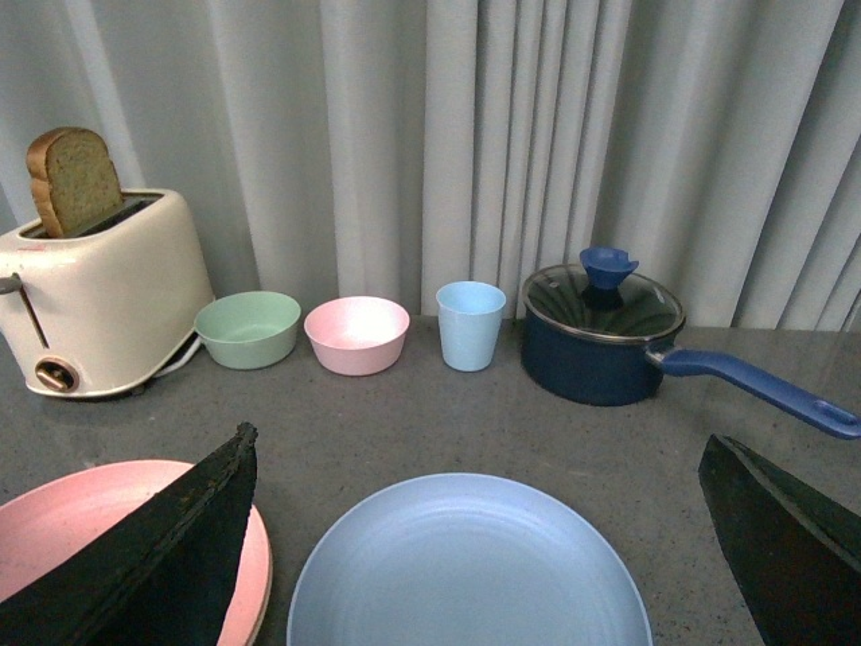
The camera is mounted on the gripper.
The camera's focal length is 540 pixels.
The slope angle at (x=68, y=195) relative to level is 88 degrees.
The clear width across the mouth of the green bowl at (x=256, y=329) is 112 mm.
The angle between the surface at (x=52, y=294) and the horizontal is 88 degrees.
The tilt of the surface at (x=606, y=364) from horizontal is 87 degrees.
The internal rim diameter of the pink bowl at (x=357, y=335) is 110 mm.
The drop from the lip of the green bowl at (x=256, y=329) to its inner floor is 36 mm.
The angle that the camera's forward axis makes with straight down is 59 degrees.
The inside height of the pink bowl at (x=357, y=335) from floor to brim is 40 mm.
